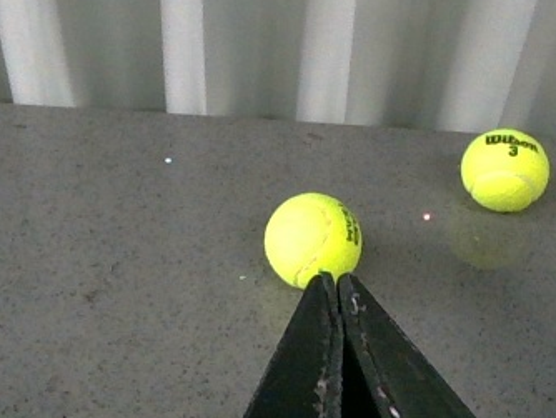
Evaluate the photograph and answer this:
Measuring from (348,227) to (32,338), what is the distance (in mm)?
217

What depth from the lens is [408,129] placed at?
67.2 centimetres

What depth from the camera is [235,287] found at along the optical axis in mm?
474

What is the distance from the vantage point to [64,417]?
15.03 inches

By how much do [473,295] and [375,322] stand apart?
42.1 centimetres

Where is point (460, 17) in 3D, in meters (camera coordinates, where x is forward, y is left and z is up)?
(0.608, -0.169, 0.178)

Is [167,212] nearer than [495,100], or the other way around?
[167,212]

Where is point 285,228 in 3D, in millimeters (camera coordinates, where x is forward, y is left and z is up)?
(450, -5, -13)

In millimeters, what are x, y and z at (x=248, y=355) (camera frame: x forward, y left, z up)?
(426, 19, -92)

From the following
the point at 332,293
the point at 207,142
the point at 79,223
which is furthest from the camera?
the point at 207,142

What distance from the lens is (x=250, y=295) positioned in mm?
469

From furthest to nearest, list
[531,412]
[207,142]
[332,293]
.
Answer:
[207,142], [531,412], [332,293]

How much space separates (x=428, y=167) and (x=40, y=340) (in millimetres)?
369

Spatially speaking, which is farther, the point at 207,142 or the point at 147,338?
the point at 207,142

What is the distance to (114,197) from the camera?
546 mm

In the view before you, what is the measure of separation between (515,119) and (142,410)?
0.466 metres

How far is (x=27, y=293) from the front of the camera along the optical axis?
1.488 feet

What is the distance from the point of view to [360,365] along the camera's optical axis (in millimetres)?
80

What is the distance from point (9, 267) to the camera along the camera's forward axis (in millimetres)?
473

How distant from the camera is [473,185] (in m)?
0.552

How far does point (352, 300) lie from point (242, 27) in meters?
0.554

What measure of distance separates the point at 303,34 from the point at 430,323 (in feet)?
0.982
